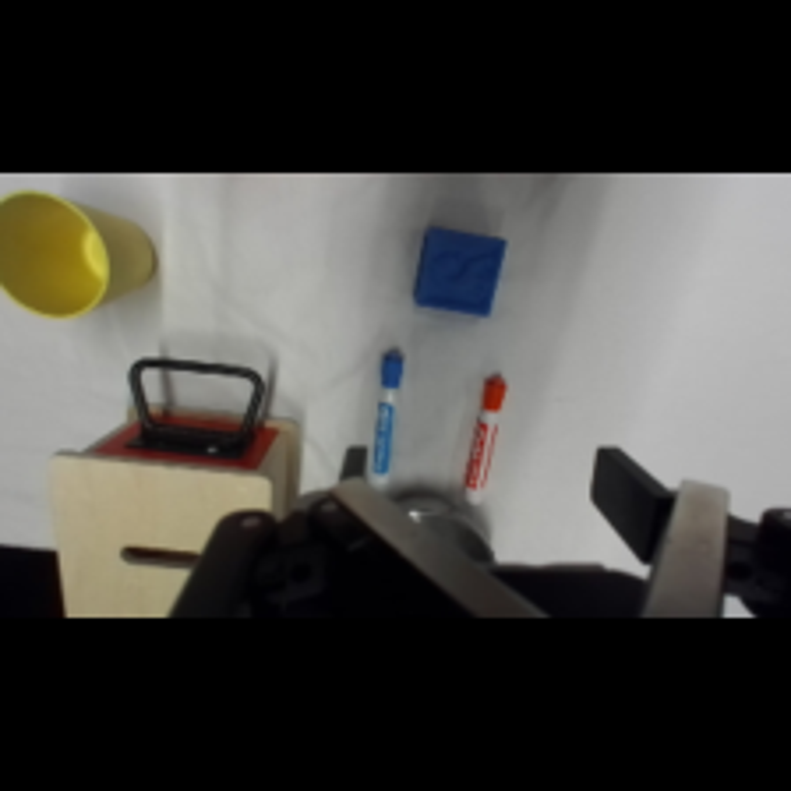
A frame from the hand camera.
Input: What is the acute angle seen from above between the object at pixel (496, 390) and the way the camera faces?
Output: About 9°
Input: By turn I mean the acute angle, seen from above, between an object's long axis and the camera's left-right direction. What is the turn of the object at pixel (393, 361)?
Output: About 84°
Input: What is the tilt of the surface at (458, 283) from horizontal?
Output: About 9°
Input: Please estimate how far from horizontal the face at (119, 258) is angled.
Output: About 82°
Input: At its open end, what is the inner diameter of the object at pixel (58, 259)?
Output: About 7 centimeters
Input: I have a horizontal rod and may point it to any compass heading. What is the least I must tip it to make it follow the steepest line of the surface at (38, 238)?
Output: About 84°
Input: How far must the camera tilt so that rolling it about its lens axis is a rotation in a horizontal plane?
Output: About 17°
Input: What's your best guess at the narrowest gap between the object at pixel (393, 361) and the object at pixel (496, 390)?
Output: About 7 centimeters
